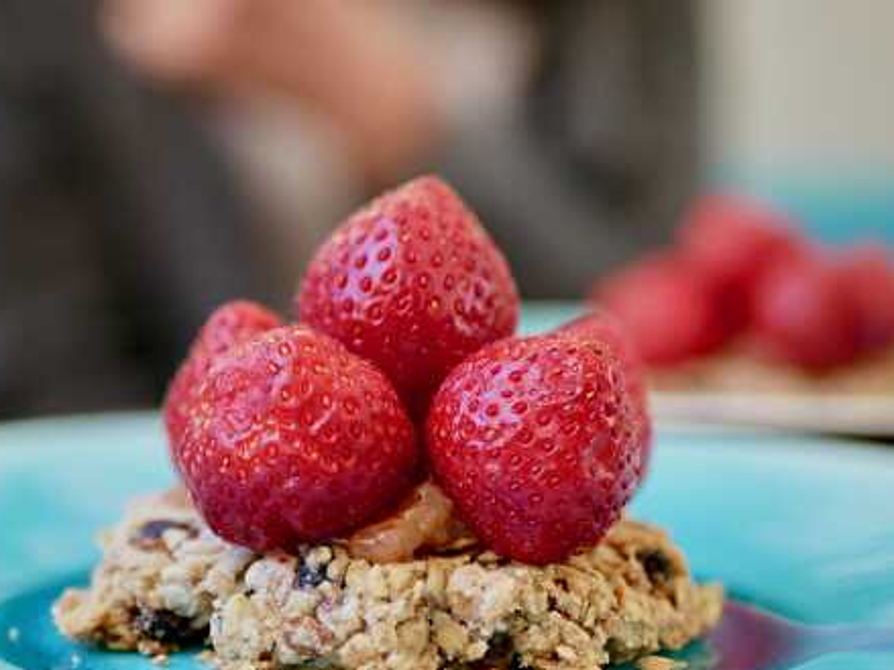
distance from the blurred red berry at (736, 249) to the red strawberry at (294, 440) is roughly 29.9 cm
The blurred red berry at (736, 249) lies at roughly 58.8 cm from the camera.
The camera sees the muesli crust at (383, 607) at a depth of 30.8 cm.
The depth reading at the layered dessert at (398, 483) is 31.9 cm.
